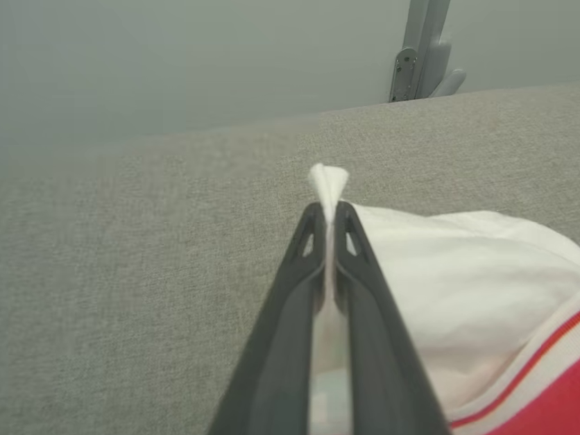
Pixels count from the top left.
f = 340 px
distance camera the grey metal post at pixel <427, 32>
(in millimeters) 506
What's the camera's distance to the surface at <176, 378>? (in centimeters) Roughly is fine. 15
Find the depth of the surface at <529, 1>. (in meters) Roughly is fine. 0.48
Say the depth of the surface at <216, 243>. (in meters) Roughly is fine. 0.18
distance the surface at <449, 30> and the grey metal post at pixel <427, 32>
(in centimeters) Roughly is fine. 4
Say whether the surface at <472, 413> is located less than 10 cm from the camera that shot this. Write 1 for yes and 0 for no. 0
